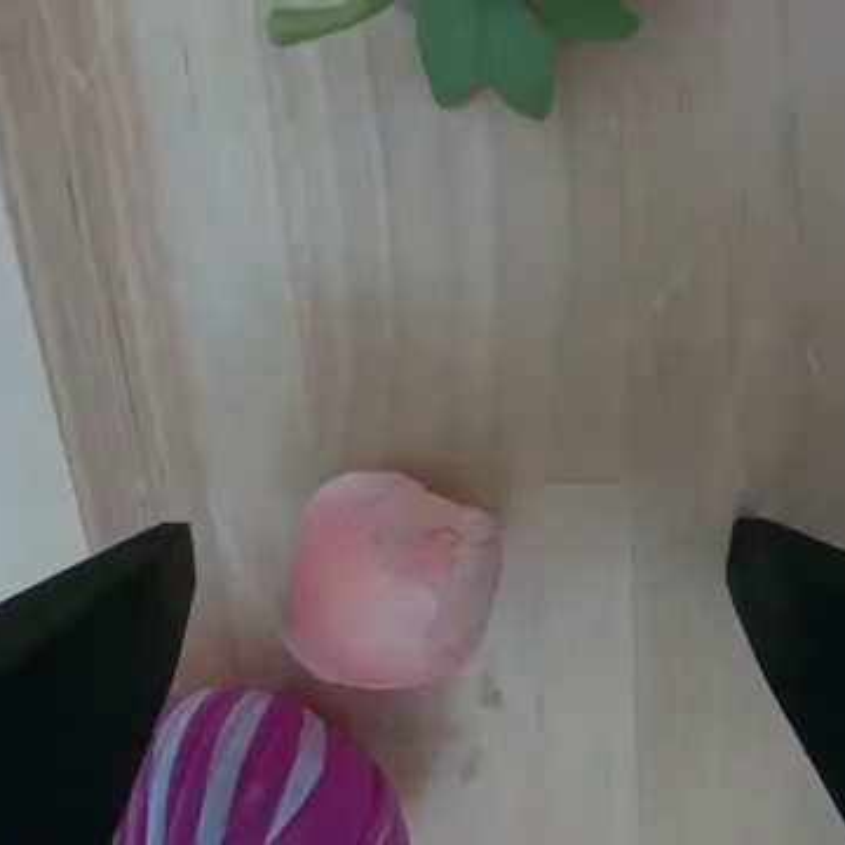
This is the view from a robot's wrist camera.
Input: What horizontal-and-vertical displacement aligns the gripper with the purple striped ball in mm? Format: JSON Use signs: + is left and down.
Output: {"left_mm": 30, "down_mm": 27}
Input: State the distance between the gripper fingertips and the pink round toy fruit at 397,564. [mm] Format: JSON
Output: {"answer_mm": 13}
